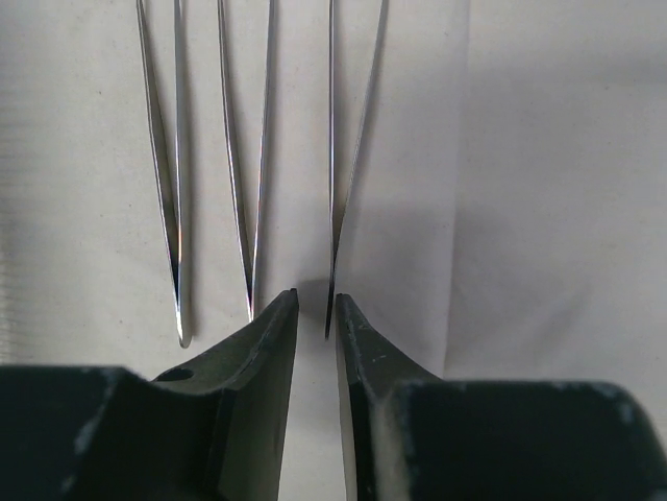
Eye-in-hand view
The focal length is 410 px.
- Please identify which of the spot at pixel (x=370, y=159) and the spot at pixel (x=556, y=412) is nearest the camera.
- the spot at pixel (x=556, y=412)
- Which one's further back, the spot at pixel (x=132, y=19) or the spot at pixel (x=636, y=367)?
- the spot at pixel (x=636, y=367)
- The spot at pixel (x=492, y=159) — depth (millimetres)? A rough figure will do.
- 140 millimetres
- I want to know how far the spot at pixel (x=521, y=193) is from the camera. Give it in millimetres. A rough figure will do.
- 143 millimetres
